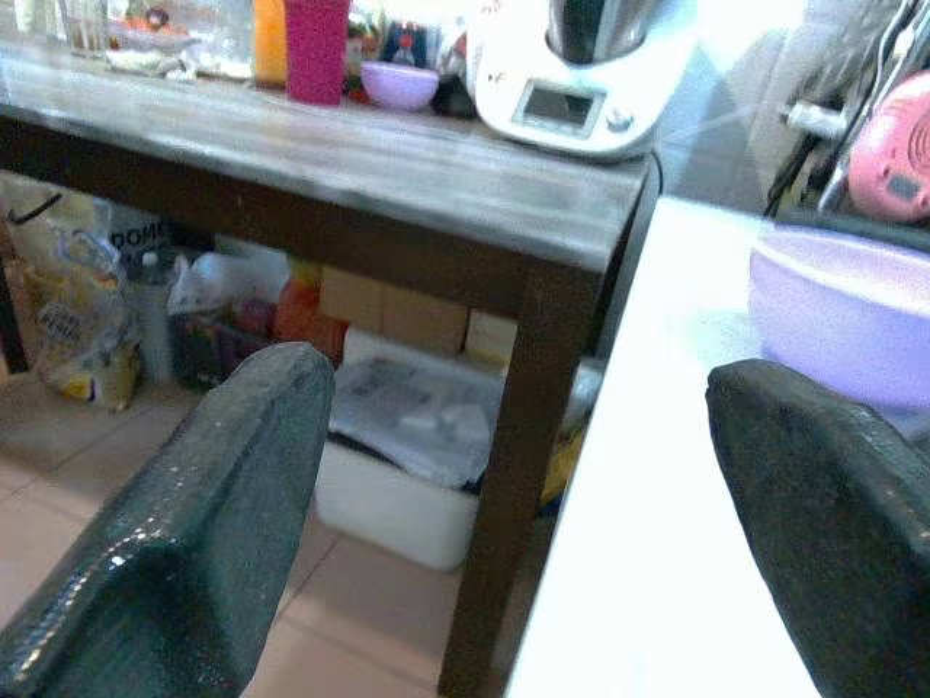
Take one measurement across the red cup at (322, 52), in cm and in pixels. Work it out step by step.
True span: about 8.2 cm
Endpoints: (288, 52), (343, 52)
Span in the image = 343 - 288 = 55 px
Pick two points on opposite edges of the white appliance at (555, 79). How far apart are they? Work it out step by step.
True span: about 28.4 cm
Endpoints: (475, 79), (679, 79)
Span in the image = 679 - 475 = 204 px
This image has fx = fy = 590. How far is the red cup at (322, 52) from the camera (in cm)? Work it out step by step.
Distance from the camera = focal length * true span / span in the image = 590 * 8.2 / 55 = 88.0 cm
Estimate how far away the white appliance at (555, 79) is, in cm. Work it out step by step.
Distance from the camera = focal length * true span / span in the image = 590 * 28.4 / 204 = 82.1 cm
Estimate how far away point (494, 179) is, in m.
0.637
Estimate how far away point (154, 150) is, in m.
0.562
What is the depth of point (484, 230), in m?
0.499
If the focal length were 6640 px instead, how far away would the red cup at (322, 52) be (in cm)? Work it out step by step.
Distance from the camera = focal length * true span / span in the image = 6640 * 8.2 / 55 = 990.0 cm
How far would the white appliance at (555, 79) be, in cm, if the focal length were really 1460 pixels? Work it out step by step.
Distance from the camera = focal length * true span / span in the image = 1460 * 28.4 / 204 = 203.3 cm
